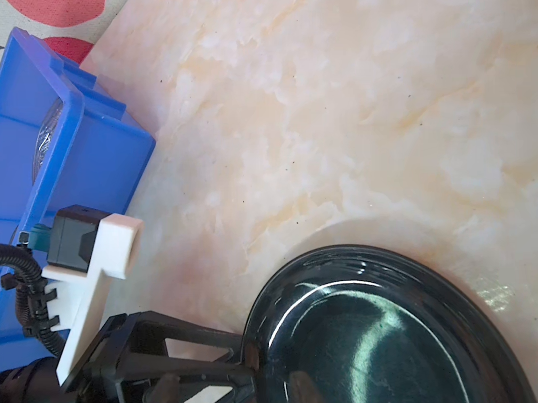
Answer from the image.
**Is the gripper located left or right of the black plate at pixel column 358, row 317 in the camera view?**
left

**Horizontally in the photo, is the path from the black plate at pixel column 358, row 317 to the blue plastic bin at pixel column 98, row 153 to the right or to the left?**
left

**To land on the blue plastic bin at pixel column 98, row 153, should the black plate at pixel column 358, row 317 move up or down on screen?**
up

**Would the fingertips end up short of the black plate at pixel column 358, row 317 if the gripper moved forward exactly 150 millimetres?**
no

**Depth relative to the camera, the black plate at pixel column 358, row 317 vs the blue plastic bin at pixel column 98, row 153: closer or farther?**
closer

